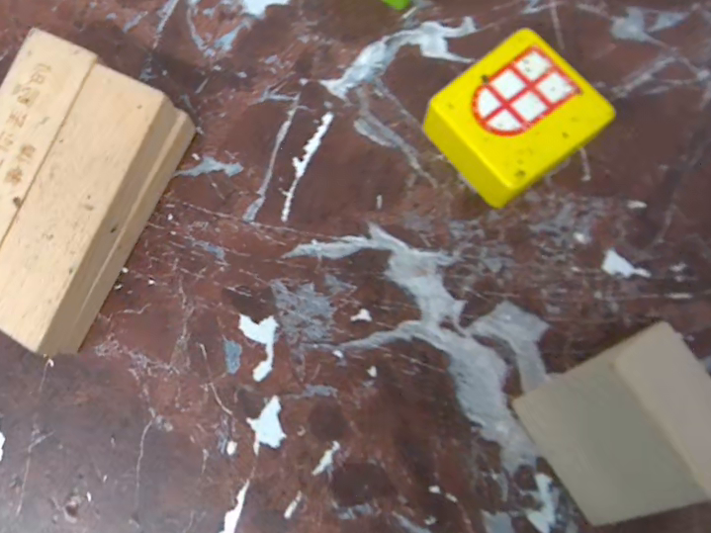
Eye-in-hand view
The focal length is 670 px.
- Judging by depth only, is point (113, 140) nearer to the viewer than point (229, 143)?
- yes
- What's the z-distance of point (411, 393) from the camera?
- 194 mm
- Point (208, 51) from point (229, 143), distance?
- 30 mm
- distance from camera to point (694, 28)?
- 211 mm
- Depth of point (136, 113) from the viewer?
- 174 mm
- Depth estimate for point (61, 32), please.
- 209 mm
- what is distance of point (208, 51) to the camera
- 208 mm
